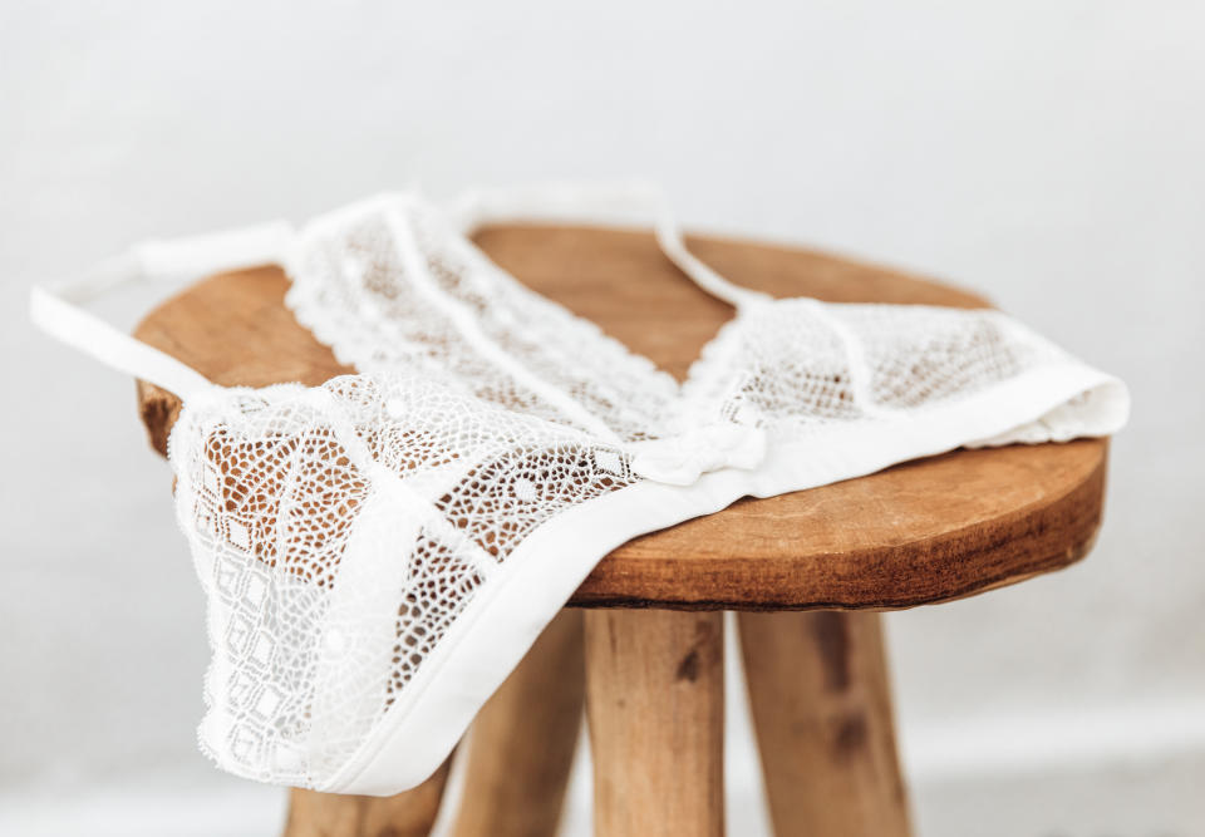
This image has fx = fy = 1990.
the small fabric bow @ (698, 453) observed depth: 0.673 m
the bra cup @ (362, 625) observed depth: 0.625 m
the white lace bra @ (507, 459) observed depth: 0.659 m
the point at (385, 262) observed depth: 0.889 m
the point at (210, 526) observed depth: 0.666 m
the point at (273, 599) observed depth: 0.655 m
